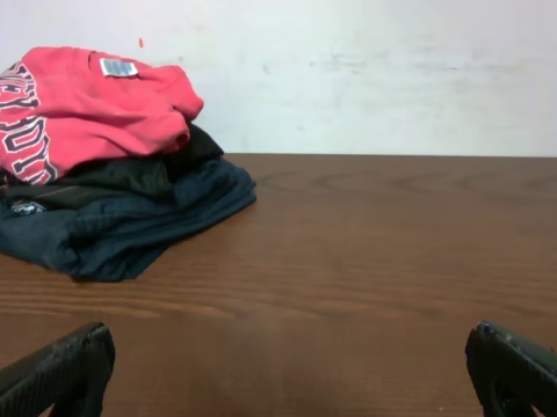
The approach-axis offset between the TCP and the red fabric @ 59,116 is twenty-nine centimetres.
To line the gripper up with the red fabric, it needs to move twenty-three centimetres left.
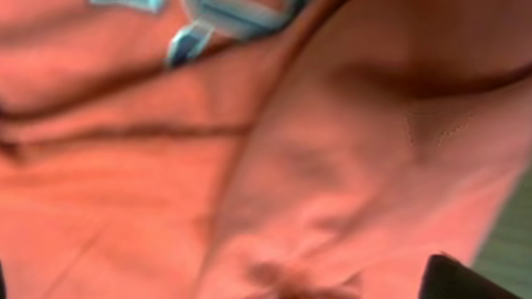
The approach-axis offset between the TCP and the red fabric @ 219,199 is eight centimetres.
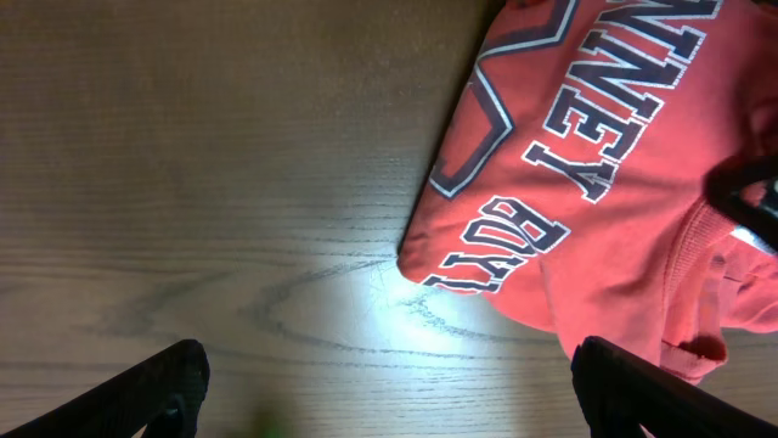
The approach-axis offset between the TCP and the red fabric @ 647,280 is ten centimetres.
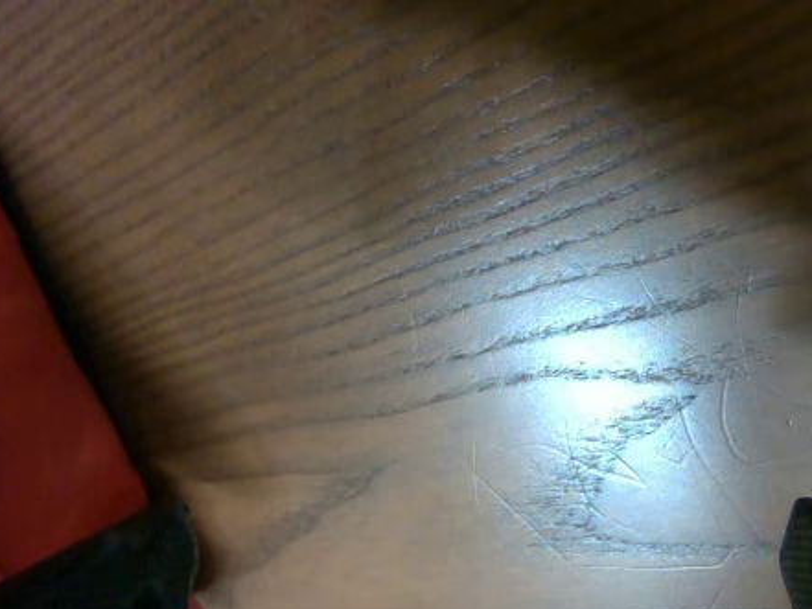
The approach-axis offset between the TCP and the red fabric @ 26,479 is five centimetres.
